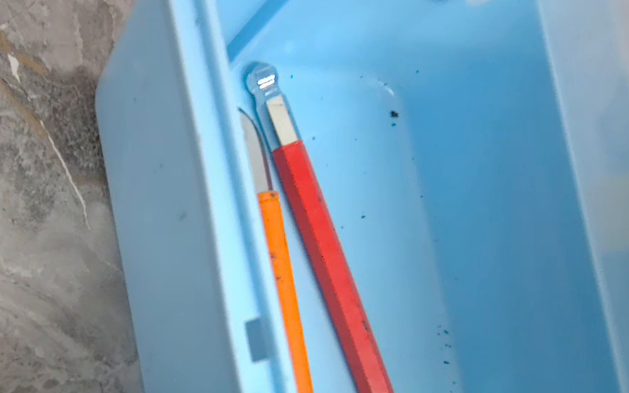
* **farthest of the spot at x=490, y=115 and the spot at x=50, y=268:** The spot at x=490, y=115.
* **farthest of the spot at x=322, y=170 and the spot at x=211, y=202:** The spot at x=322, y=170.
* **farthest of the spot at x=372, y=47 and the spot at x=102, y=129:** The spot at x=372, y=47.
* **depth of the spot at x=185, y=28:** 85 mm.
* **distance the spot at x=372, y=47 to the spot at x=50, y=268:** 137 mm.
